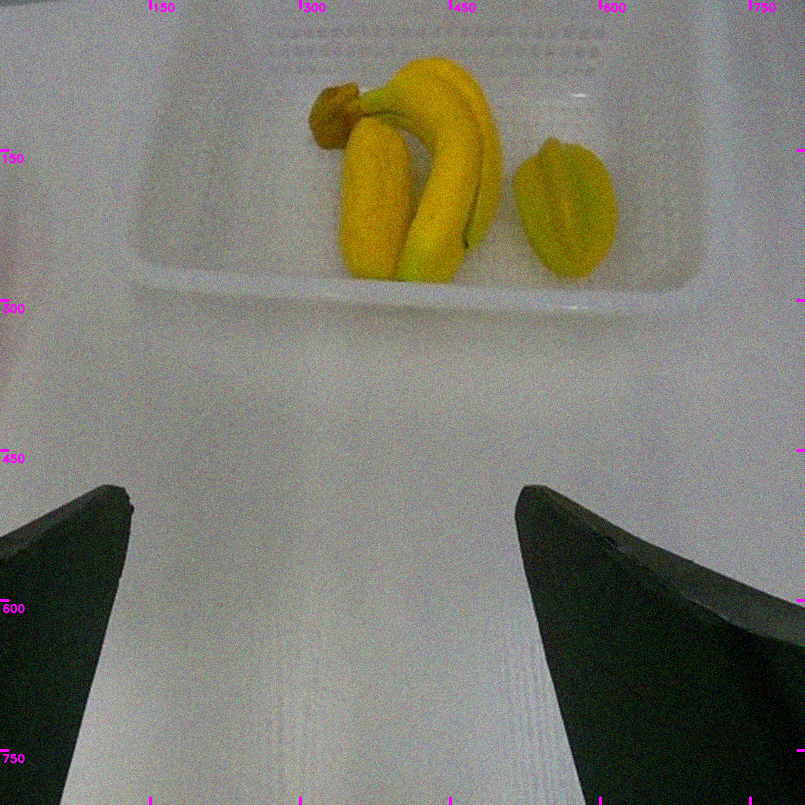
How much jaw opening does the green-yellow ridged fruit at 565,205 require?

0.058 m

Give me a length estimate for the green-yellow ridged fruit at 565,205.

0.096 m

